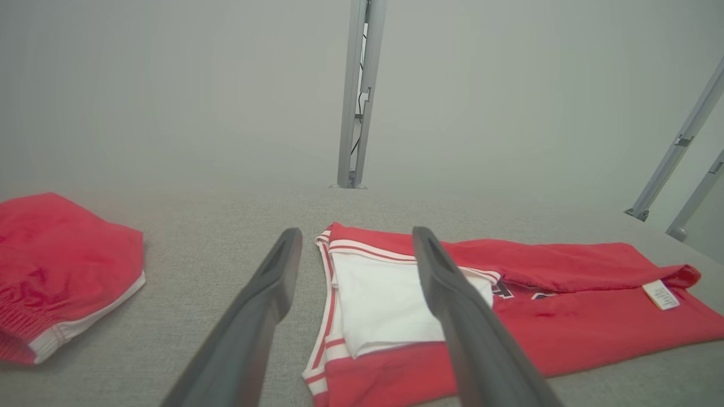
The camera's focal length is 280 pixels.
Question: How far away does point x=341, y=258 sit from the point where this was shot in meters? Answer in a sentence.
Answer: From where the picture was taken, point x=341, y=258 is about 0.266m away.

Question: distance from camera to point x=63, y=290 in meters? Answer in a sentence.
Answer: The depth of point x=63, y=290 is 0.183m.

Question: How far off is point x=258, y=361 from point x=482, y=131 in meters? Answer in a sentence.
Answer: Measured point to point, point x=482, y=131 and point x=258, y=361 are 0.820m apart.

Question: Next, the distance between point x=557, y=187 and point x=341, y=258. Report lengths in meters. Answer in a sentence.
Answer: The segment joining point x=557, y=187 and point x=341, y=258 has a length of 0.889m.

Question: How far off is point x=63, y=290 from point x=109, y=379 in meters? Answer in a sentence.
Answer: The direct distance between point x=109, y=379 and point x=63, y=290 works out to 0.069m.

